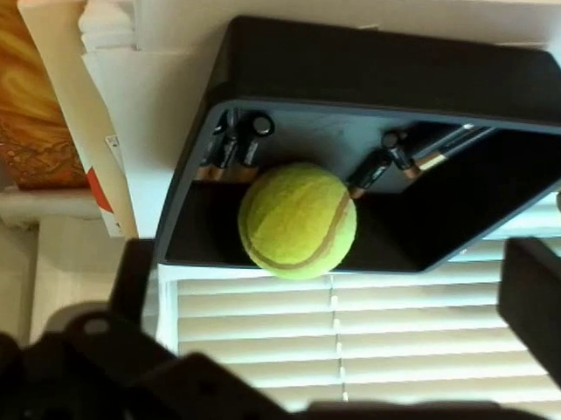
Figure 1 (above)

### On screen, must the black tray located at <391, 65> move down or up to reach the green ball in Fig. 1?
Down

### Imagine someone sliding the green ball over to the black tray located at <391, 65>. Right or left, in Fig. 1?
Right

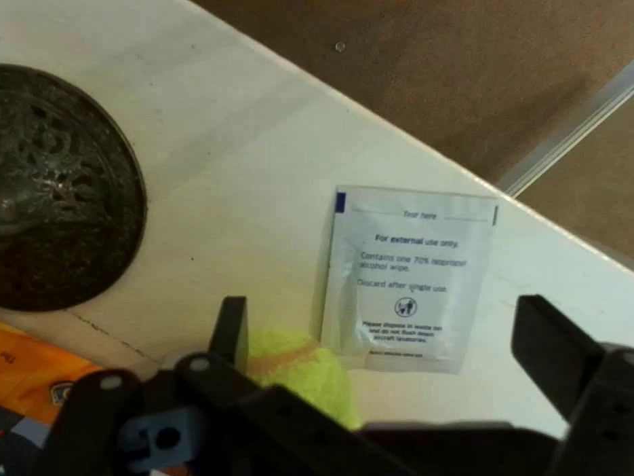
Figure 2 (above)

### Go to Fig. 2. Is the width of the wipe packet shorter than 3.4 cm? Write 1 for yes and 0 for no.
0

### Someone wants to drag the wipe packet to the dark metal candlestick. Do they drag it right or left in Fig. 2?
Left

